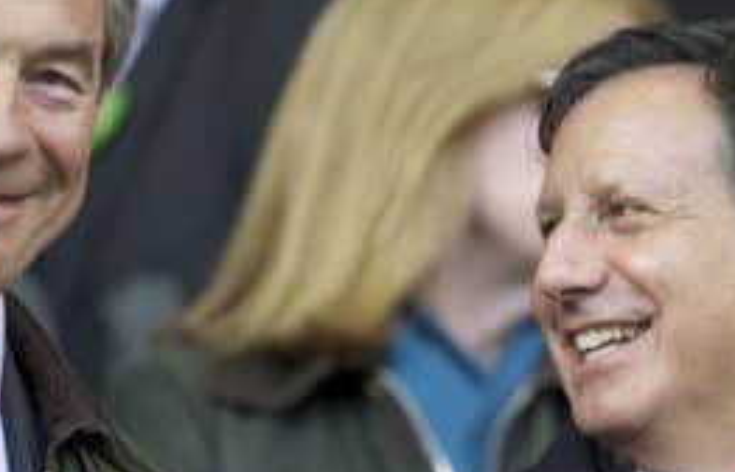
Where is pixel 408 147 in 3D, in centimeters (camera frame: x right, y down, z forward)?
(5, -12, 1216)

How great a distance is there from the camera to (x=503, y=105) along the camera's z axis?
12212mm

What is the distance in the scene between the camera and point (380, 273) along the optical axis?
475 inches

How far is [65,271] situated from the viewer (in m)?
13.0

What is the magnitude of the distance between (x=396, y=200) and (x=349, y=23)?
340 mm

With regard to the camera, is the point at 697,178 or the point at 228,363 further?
the point at 228,363

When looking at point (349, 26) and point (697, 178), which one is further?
point (349, 26)

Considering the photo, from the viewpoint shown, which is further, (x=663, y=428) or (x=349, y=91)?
(x=349, y=91)

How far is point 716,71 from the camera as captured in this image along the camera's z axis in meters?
10.2

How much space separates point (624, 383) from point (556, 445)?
395mm

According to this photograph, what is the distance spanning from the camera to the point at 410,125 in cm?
1220

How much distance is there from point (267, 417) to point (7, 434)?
7.05ft

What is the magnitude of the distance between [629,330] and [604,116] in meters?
0.26

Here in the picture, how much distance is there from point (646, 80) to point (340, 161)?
198cm

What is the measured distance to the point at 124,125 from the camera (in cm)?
1313

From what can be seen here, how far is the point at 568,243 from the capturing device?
33.5 feet

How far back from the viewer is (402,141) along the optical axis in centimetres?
1217

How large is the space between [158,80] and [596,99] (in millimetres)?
2928

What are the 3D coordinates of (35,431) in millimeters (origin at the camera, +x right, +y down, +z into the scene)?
(-357, 209, 9936)

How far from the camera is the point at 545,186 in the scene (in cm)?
1038

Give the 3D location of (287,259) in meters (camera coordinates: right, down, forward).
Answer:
(-0.10, 0.03, 12.12)
